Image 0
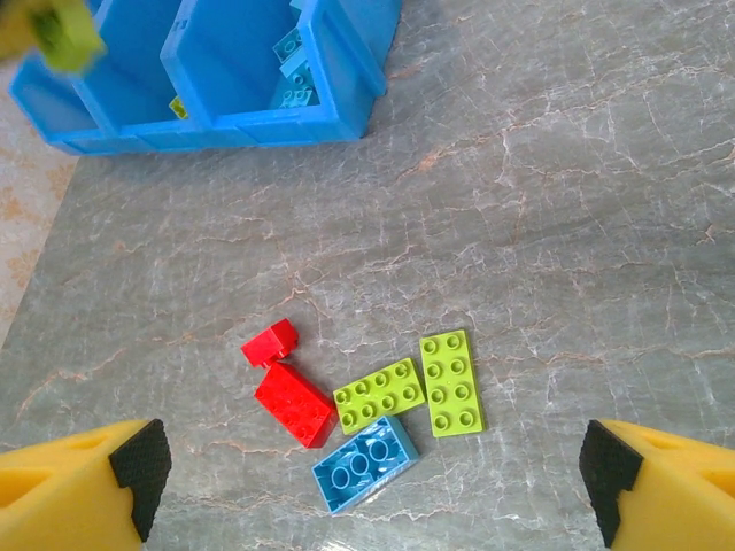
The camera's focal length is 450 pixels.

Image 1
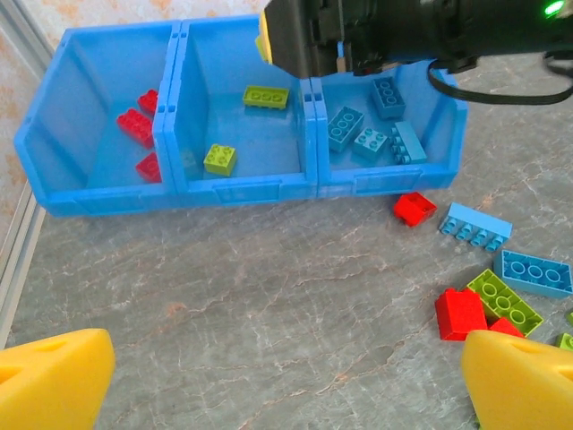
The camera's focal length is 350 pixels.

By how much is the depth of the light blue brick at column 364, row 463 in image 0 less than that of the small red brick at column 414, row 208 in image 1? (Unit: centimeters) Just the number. 8.8
